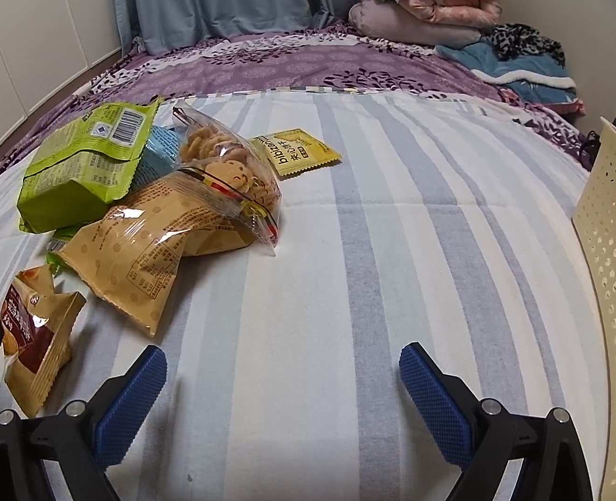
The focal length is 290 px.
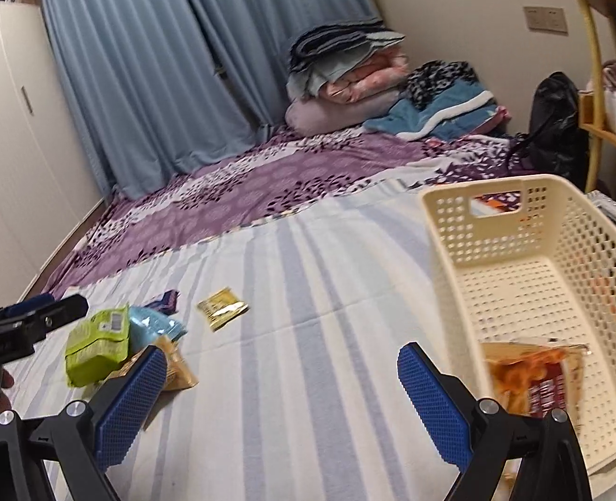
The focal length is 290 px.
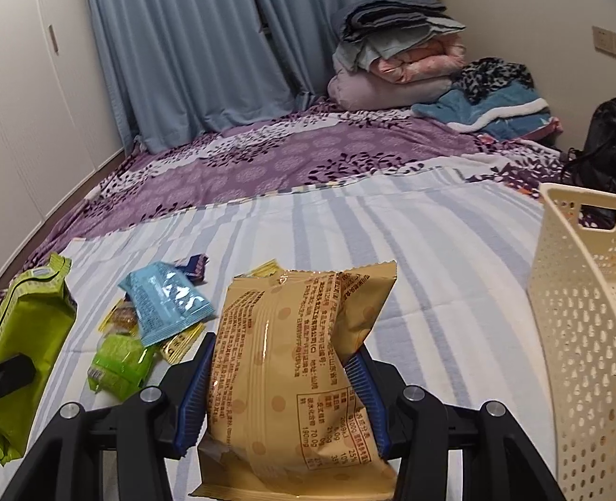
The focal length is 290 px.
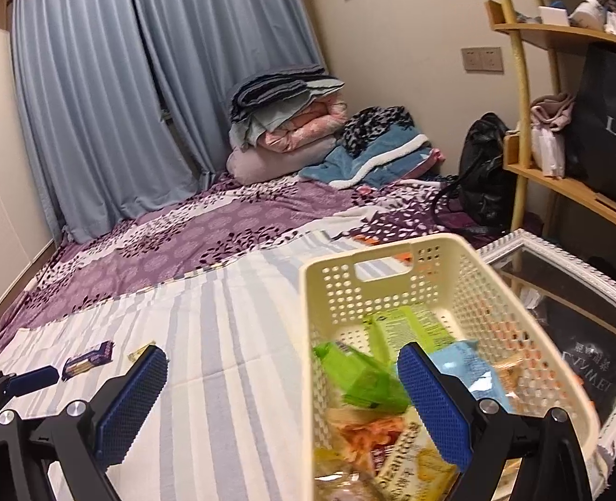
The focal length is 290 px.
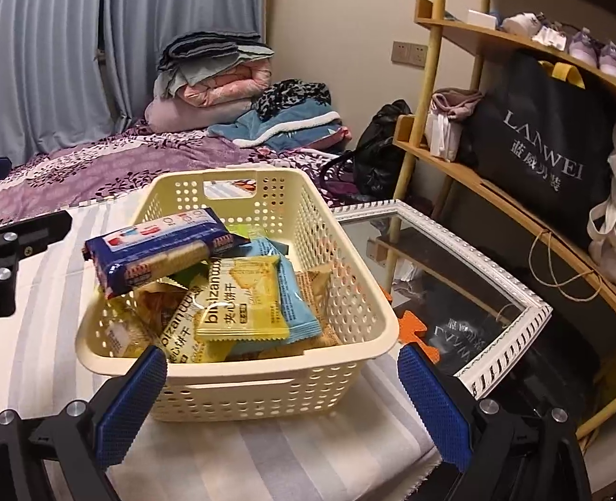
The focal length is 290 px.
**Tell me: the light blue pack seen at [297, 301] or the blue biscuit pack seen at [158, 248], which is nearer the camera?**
The blue biscuit pack.

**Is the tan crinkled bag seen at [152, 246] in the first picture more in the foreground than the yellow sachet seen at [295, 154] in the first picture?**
Yes.

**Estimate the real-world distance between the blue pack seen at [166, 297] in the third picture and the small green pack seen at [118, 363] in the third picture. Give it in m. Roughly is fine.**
About 0.09 m.

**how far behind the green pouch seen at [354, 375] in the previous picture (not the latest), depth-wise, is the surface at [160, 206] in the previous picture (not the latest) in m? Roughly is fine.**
About 1.26 m.

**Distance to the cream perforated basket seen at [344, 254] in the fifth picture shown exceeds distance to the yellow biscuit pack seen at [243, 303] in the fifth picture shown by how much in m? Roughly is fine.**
About 0.06 m.

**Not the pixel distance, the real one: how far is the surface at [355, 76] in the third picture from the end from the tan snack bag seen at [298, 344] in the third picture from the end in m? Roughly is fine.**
About 1.34 m.

